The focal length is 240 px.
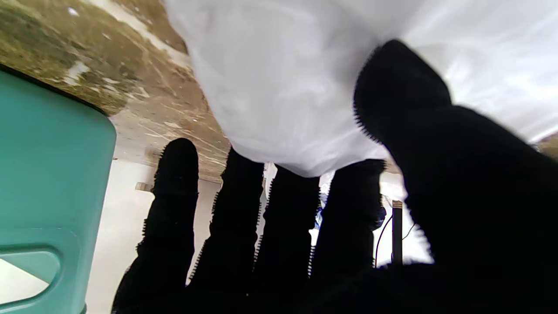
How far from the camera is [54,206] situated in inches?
5.48

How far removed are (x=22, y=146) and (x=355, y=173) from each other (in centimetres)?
17.4

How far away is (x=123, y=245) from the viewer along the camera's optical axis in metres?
0.543

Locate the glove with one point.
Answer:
(283, 87)

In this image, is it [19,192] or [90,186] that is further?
[90,186]

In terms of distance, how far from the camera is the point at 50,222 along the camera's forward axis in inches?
5.39

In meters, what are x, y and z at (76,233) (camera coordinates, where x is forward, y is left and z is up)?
(0.150, 0.124, -0.050)

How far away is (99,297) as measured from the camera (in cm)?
48.6

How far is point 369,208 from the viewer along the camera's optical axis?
94 mm

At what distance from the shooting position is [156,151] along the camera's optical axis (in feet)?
1.082

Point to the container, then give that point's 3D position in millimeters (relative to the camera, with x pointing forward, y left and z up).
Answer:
(43, 183), at (135, 131, -16)

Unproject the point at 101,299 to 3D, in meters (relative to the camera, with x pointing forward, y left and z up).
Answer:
(0.489, 0.352, -0.299)

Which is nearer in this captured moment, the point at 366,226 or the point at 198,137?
the point at 366,226

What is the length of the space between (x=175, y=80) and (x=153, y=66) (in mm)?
12

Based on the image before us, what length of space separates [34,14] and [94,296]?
58.9 centimetres

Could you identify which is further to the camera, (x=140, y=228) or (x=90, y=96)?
(x=140, y=228)

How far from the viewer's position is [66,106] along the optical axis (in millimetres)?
151

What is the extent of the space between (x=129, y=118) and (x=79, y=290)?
12.5 centimetres

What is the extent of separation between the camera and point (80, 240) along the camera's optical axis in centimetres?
15.3
